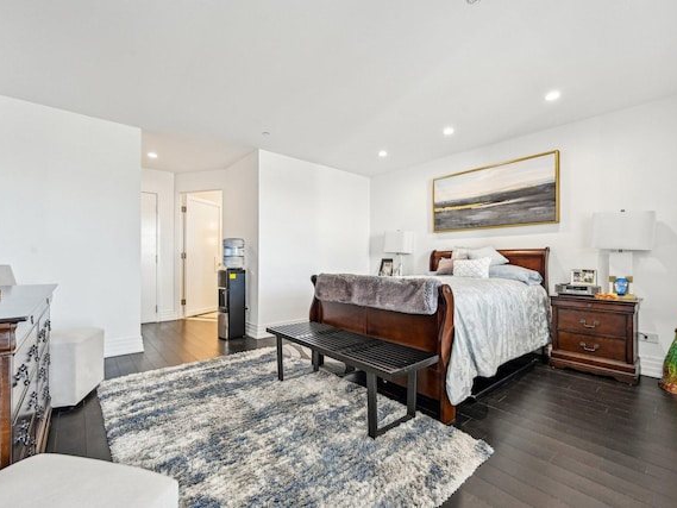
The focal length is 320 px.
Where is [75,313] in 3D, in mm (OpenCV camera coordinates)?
(-2741, 621, 3383)

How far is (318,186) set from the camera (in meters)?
5.14

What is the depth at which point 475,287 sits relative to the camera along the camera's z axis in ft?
8.66

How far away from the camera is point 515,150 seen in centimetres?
389

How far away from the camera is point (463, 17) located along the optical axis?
192 centimetres

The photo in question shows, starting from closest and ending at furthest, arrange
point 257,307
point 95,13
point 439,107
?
1. point 95,13
2. point 439,107
3. point 257,307

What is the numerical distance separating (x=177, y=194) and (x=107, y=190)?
2.10 meters

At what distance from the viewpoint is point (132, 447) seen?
1.79 metres

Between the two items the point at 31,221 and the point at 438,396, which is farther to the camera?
the point at 31,221

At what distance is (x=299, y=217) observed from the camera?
4.86 metres

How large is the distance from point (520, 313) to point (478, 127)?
2.14m

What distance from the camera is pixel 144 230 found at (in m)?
5.31

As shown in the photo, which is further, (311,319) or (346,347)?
(311,319)

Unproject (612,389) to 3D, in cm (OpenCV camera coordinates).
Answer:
(228, 113, 255)

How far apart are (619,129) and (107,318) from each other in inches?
227

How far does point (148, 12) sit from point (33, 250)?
2.62 m

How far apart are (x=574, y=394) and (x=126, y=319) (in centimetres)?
447

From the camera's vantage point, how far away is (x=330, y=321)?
3.07 meters

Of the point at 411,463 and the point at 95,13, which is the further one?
the point at 95,13

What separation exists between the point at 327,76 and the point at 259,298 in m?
2.90

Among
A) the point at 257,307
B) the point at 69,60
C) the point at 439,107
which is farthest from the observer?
the point at 257,307

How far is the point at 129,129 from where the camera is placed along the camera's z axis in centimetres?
368

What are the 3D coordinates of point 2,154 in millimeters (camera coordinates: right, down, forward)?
(-3139, -938, 3055)
